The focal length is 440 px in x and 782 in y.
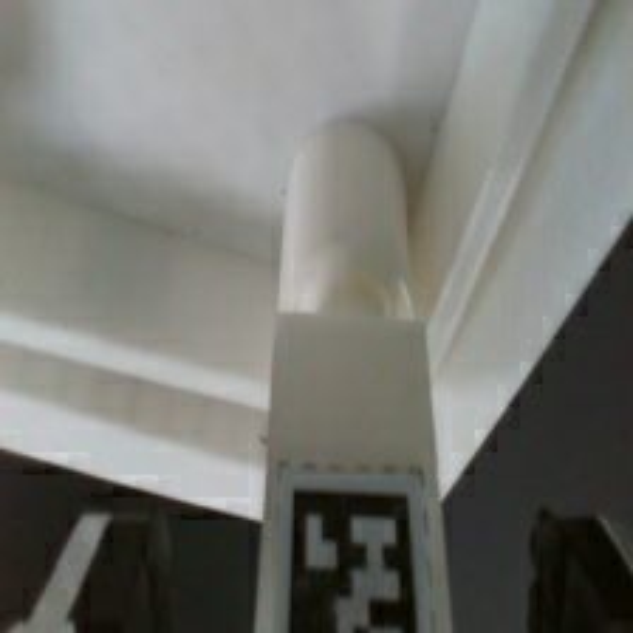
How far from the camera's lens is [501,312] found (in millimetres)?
106

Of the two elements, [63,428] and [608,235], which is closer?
[608,235]

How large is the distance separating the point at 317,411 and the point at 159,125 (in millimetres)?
67

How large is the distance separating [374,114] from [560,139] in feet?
0.148

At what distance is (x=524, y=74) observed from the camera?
3.24 inches

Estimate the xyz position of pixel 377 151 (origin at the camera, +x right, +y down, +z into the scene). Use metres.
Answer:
(0.014, -0.023, 0.113)

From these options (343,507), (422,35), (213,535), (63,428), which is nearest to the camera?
(343,507)

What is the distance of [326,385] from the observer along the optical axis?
8.5 centimetres

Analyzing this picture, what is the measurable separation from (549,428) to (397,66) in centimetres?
11.4

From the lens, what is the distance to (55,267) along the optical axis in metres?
0.119

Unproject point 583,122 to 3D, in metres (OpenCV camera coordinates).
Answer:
(0.049, -0.020, 0.083)

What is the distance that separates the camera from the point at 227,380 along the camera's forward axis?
0.397ft

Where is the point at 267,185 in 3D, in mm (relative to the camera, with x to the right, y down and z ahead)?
(-15, -20, 125)

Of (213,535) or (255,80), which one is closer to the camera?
(255,80)

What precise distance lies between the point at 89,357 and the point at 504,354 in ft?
0.348

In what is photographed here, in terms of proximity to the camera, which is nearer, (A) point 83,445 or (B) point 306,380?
(B) point 306,380

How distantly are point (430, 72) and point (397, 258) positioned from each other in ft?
0.096

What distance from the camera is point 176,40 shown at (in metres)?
0.108

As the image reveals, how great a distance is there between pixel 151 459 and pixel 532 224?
0.366 feet

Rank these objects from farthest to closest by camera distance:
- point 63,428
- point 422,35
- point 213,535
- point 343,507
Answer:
1. point 213,535
2. point 63,428
3. point 422,35
4. point 343,507

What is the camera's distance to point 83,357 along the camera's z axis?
116 mm

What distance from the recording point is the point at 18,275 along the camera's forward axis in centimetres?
11.6

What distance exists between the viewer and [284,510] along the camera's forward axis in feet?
0.247
